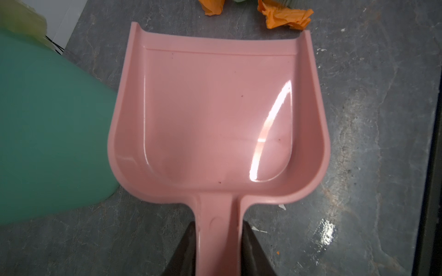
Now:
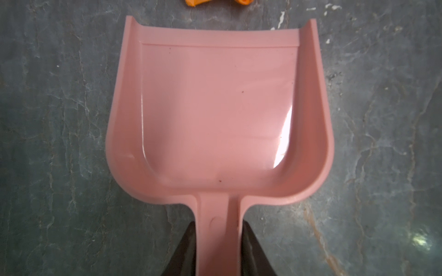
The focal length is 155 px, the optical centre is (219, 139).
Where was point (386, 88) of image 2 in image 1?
[356, 90]
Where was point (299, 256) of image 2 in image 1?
hidden
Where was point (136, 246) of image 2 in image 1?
hidden
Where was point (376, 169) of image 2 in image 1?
[353, 135]
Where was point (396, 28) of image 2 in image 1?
[360, 58]
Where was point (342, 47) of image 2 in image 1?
[328, 69]
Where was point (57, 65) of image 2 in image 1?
hidden
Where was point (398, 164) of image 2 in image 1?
[368, 132]
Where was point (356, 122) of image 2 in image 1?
[339, 109]
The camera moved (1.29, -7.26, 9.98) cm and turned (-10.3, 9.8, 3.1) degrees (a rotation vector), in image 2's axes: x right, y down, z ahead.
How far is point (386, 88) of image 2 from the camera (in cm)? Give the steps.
Match in image 1: (356, 90)
Lens distortion: small
Without the rotation = (356, 90) rotated by (10.3, -9.8, -3.1) degrees = (319, 59)
Disparity in x = 319 − 386 = -67 px
Pixels from centre = 319 − 219 = 100 px
Depth = (focal length × move right − pixels from centre × move ahead) / disparity = (155 × 1.29 − 100 × 9.98) / (-67) = (199.95 − 998) / (-67) = -798.05 / (-67) = 11.9 cm
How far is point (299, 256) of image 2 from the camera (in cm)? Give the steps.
Match in image 1: hidden, so can't triangulate
Depth ≈ 12.4 cm
